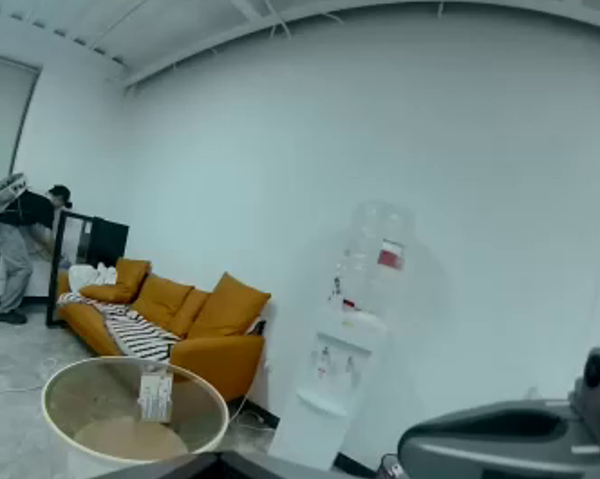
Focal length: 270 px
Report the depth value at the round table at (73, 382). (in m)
0.60
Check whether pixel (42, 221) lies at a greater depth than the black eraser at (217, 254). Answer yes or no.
no black eraser visible
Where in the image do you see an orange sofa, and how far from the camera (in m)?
(178, 320), 1.45 meters
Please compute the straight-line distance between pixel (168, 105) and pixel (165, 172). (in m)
0.68
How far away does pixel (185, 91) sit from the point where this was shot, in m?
2.18
